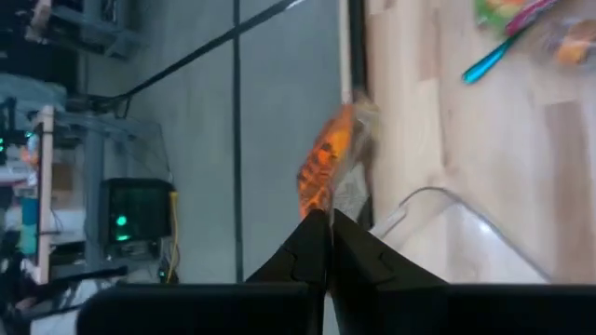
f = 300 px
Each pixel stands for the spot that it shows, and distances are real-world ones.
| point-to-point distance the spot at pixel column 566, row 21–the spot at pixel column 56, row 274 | 3.0 metres |
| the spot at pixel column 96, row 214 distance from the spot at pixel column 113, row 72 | 2.2 metres |
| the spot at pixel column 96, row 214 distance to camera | 2.4 metres |
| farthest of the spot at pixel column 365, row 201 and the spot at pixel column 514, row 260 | The spot at pixel column 365, row 201 |
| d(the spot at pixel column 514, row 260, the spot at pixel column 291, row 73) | 1.6 metres |
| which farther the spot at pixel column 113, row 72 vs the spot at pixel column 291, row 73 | The spot at pixel column 113, row 72 |
